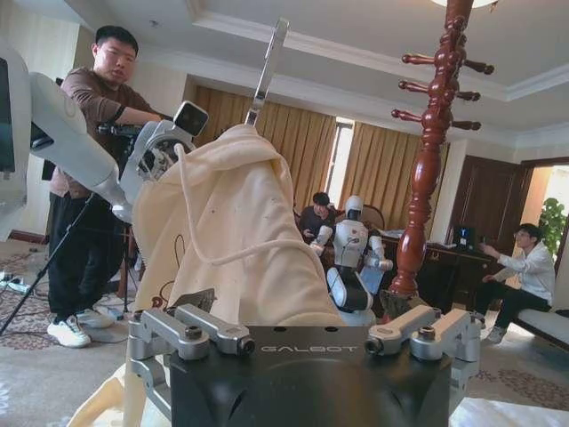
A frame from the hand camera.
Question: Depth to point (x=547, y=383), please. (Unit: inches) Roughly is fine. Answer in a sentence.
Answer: In camera coordinates, point (x=547, y=383) has a depth of 106in.

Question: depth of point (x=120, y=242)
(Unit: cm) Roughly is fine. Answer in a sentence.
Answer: From the viewpoint of this photo, point (x=120, y=242) is 189cm away.

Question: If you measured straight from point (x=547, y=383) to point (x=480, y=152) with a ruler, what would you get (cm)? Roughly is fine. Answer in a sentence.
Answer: The distance separating point (x=547, y=383) and point (x=480, y=152) is roughly 320cm.

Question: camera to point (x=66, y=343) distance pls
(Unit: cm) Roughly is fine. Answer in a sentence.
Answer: The distance from the camera to point (x=66, y=343) is 186cm.

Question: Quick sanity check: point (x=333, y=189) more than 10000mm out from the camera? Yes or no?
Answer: no

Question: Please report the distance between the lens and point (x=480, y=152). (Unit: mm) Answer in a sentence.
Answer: The camera is separated from point (x=480, y=152) by 4884mm.

